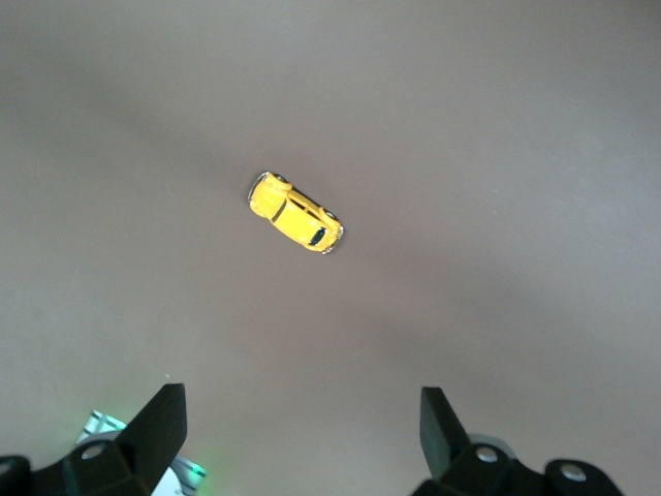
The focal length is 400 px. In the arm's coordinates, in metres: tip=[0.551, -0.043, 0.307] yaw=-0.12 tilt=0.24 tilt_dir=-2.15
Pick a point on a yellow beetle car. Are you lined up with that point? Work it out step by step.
Yellow beetle car: at (302, 219)
Going straight down, the gripper lands at: (348, 215)
Offset right in the image ≈ -0.048 m
Offset up in the image ≈ 0.003 m
Image right, in the arm's axes = (cos(yaw), sin(yaw)) = (cos(-0.12), sin(-0.12)) = (0.993, -0.120)
Image up, in the arm's axes = (-sin(yaw), cos(yaw)) = (0.120, 0.993)
Move = offset right · image right + offset up · image up = -0.048 · (0.993, -0.120) + 0.003 · (0.120, 0.993) = (-0.047, 0.009) m
New position = tip + move = (0.551, -0.043) + (-0.047, 0.009) = (0.504, -0.034) m
Length of the move = √((-0.047)² + 0.009²) = 0.048 m
Lined up (within 0.02 m)? 0.048 ≥ 0.02, so no
